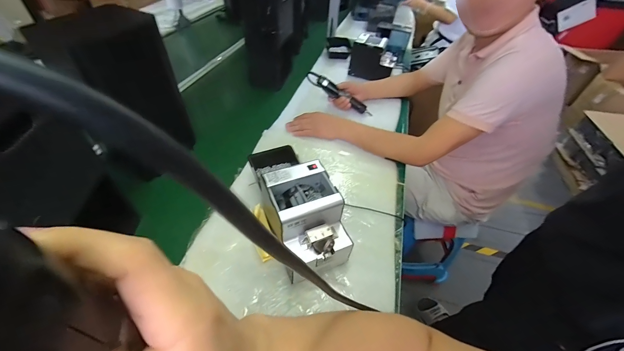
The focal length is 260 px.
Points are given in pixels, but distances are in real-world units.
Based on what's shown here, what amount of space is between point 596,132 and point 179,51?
105.71 inches

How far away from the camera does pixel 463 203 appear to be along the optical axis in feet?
2.835

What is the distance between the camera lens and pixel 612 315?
0.502 metres

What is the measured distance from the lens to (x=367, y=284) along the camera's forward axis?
526 mm

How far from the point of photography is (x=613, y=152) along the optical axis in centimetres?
159.0

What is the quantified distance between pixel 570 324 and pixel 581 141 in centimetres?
193.3

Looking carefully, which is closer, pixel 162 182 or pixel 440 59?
pixel 162 182

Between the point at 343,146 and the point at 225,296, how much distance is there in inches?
20.43

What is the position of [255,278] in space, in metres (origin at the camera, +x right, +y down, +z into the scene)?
(-0.111, 0.201, 0.516)

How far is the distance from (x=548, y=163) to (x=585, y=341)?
1.979 meters

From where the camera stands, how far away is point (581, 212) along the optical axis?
0.523 metres

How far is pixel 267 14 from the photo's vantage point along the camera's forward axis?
0.849m

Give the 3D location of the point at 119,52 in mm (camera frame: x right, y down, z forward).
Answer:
(-382, -244, 524)

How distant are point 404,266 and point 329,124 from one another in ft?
2.780

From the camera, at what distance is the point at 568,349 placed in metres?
0.519

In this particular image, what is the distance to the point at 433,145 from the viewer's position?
2.369 feet

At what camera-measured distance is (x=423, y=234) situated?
39.86 inches

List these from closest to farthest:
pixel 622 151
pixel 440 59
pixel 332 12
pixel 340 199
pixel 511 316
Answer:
pixel 340 199
pixel 511 316
pixel 440 59
pixel 332 12
pixel 622 151

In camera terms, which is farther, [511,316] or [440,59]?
[440,59]

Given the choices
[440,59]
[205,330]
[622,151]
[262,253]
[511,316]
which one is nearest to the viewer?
[205,330]

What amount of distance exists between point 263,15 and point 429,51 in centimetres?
99.7

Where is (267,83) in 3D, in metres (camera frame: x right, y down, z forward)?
(-0.170, -0.356, 1.022)

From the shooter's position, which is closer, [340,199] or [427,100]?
[340,199]
